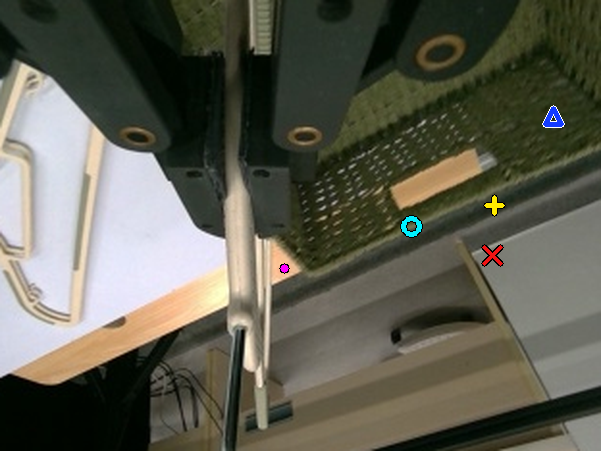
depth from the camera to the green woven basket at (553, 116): 0.320m
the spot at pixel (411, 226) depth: 0.332m
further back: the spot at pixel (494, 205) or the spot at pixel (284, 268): The spot at pixel (494, 205)
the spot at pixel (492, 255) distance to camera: 1.430m
